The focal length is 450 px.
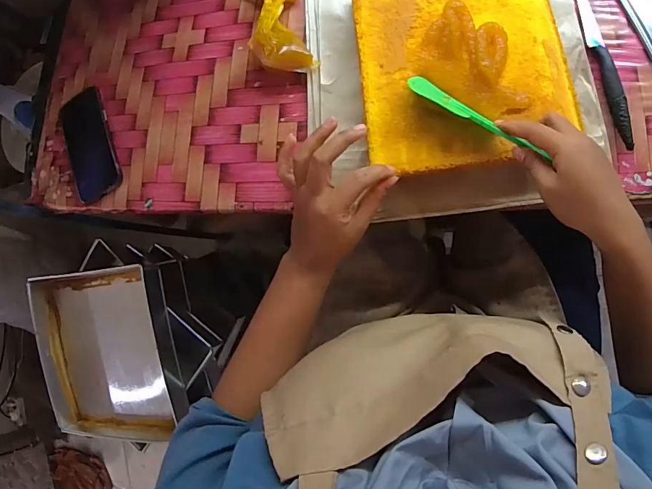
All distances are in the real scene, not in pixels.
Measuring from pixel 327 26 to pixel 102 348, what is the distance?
0.54 meters

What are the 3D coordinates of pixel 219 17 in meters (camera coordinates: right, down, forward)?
(-0.138, -0.274, 0.485)

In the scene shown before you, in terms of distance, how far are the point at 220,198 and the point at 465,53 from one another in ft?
1.00

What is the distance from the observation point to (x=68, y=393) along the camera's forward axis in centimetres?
58.6

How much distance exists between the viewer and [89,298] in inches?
22.97

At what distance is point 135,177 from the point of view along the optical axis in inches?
19.88

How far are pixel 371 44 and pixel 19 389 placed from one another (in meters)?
1.54

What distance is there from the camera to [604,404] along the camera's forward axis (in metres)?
0.23

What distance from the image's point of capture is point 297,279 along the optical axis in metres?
0.42

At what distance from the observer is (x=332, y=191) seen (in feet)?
1.24

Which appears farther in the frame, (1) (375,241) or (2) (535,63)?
(1) (375,241)

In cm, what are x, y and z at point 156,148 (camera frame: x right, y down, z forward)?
(-20.7, -10.8, 49.9)

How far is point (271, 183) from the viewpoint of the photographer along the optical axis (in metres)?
0.47

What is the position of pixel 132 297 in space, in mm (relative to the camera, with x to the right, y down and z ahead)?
(-266, 80, 571)

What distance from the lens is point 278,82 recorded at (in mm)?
466

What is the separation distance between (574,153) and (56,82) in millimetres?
668

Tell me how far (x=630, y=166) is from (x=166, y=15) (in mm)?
597

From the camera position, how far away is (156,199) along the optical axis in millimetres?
498

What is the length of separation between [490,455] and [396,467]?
52 mm
